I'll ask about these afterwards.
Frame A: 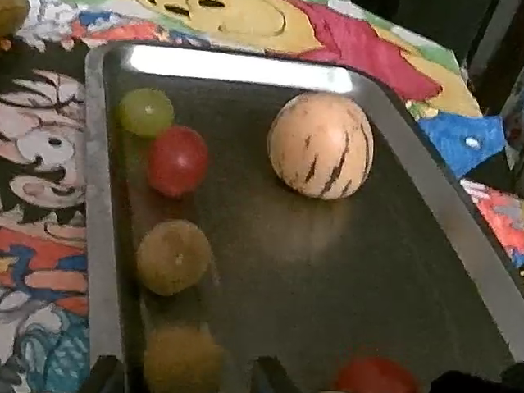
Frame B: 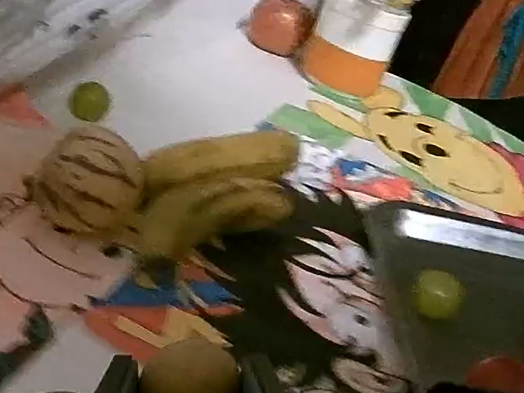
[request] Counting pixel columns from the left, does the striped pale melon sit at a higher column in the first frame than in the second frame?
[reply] yes
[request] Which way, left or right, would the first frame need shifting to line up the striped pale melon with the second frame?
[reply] left
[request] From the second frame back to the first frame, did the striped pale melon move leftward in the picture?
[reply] no
